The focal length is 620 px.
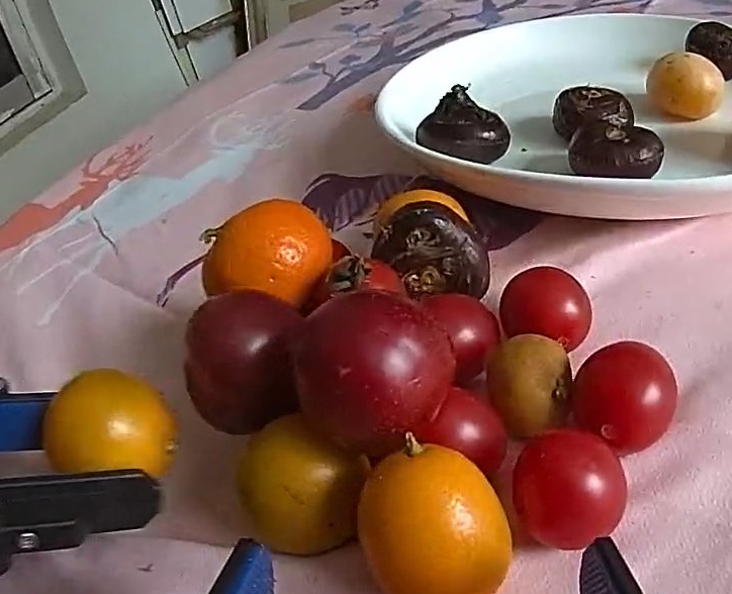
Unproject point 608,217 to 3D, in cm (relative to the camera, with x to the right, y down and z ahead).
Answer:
(9.2, -3.3, 22.6)

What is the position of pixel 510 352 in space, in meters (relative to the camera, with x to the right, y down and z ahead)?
(0.040, 0.015, 0.172)

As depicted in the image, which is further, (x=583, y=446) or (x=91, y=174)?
(x=91, y=174)

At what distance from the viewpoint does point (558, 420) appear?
16.0cm

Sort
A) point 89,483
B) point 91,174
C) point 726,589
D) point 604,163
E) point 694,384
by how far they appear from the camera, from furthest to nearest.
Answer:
point 91,174
point 604,163
point 694,384
point 89,483
point 726,589

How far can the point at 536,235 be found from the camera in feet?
0.822

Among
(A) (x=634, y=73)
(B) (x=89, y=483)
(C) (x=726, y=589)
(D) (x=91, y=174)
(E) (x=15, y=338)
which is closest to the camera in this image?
(C) (x=726, y=589)

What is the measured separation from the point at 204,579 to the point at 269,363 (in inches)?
2.54

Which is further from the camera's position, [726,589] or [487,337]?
[487,337]

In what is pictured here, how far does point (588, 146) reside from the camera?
24.8 centimetres

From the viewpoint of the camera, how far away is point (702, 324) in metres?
0.189

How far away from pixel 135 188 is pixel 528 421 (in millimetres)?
363

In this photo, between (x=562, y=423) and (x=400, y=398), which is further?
(x=562, y=423)

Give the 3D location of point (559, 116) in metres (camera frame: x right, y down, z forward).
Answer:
(0.095, -0.093, 0.295)

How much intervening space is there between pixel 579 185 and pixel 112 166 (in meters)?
0.407

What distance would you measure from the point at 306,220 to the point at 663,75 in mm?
211

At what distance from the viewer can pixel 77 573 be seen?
0.170 metres

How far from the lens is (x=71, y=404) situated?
0.156m

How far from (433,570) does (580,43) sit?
373 millimetres

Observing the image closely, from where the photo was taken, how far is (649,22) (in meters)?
0.368

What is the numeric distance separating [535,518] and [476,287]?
0.322 feet

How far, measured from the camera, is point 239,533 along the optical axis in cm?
17.1

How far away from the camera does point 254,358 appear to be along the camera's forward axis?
0.539ft
